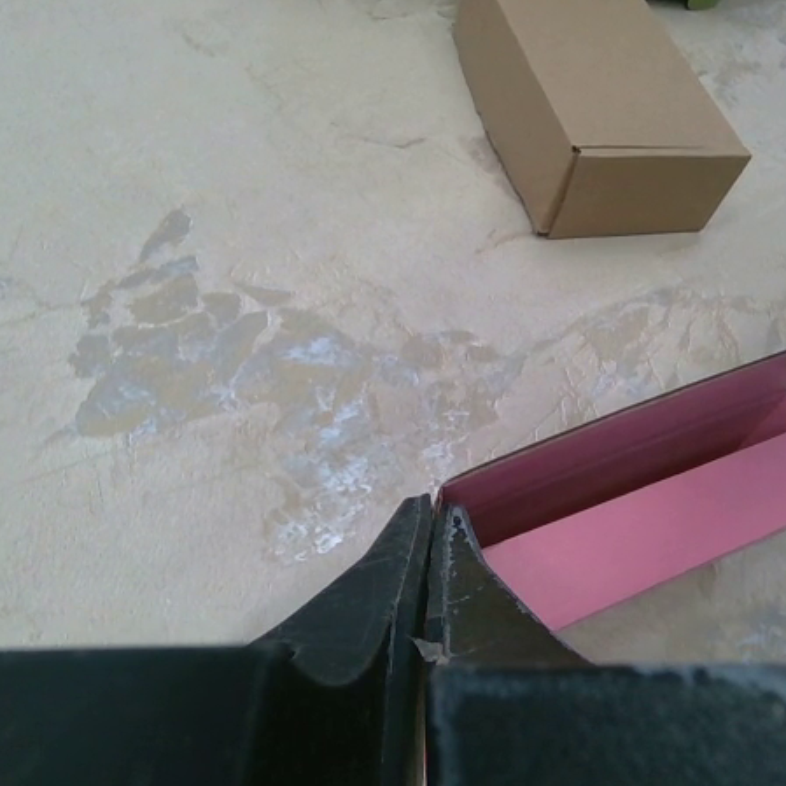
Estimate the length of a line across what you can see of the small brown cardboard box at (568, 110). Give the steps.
Real size ≈ 10.7 cm
Endpoints: (494, 148), (679, 56)
Apparent size = √((679 − 494)² + (148 − 56)²) = 207 px
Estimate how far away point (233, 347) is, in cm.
27.0
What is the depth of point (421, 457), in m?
0.259
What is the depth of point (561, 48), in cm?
33.7
